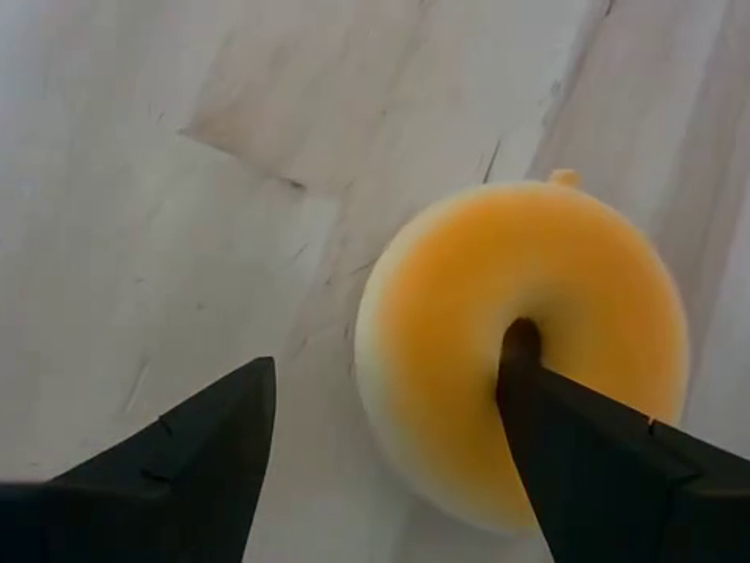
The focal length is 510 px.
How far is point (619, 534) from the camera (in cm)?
6.9
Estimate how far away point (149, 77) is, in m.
0.121
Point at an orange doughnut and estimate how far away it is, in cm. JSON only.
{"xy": [519, 251], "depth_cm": 11.3}
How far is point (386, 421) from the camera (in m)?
0.112
